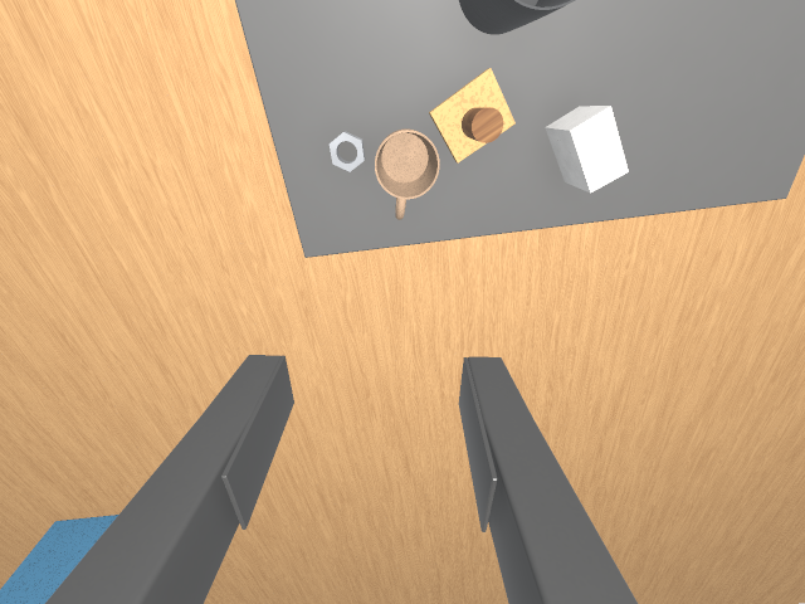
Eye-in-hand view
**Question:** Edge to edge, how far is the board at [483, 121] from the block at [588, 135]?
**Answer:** 4.2 centimetres.

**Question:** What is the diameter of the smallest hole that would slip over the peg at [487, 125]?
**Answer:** 3.3 centimetres.

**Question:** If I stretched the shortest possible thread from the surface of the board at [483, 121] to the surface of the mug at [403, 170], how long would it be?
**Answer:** 1.9 centimetres.

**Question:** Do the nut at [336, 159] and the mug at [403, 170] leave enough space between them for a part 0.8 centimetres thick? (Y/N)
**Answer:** Y.

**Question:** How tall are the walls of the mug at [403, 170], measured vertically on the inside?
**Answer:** 6.3 centimetres.

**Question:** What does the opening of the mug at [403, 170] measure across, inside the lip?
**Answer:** 6.6 centimetres.

